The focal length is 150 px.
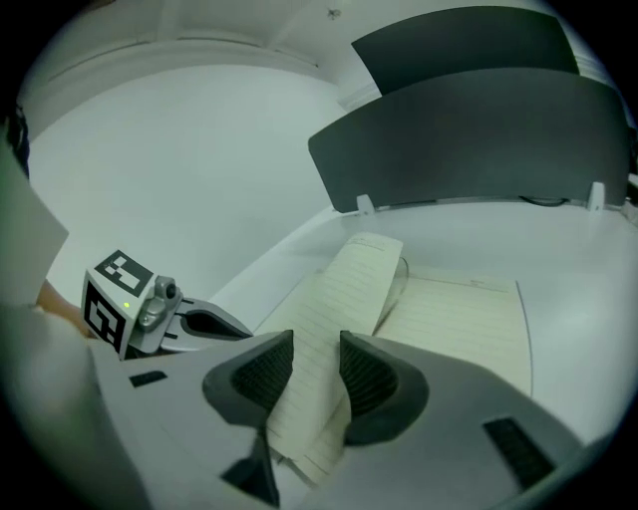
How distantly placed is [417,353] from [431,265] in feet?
0.457

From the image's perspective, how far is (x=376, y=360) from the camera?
6.8 cm

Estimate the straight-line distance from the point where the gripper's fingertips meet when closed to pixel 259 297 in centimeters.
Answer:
20.6

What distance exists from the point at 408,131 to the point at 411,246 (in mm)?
230

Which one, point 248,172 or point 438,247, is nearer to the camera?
point 438,247

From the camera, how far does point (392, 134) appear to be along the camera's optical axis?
0.781 ft

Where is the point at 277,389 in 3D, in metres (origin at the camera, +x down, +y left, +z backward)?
(0.082, 0.025, -0.074)

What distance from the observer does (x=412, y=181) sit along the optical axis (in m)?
0.278

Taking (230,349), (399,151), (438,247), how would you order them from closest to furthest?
(230,349) < (438,247) < (399,151)

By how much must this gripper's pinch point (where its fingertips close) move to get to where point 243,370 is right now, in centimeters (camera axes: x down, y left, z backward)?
(-0.7, 2.3, 5.7)

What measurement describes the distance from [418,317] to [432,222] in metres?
0.206

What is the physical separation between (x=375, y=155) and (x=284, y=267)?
0.331 meters

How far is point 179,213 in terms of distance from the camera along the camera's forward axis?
410mm

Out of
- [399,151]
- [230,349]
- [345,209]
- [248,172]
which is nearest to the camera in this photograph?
[230,349]

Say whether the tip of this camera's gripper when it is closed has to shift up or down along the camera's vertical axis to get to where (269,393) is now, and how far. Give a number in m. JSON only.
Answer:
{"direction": "down", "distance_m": 0.023}

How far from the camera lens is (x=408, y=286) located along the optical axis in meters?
0.156

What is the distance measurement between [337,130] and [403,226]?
27.0cm

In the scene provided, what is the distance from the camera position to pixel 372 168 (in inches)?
12.32

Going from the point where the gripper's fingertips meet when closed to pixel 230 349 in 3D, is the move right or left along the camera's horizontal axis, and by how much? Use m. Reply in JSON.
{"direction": "left", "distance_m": 0.036}

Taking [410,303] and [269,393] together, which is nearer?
[269,393]

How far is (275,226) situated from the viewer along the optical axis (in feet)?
2.078

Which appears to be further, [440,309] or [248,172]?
[248,172]

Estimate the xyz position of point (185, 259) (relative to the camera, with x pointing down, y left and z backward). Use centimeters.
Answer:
(0.7, 45.9, -42.5)

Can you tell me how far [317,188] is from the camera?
767mm

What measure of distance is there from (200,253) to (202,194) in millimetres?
222

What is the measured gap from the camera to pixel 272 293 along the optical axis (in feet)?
0.889

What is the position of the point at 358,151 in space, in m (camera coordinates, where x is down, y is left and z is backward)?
(-0.248, -0.094, -0.304)
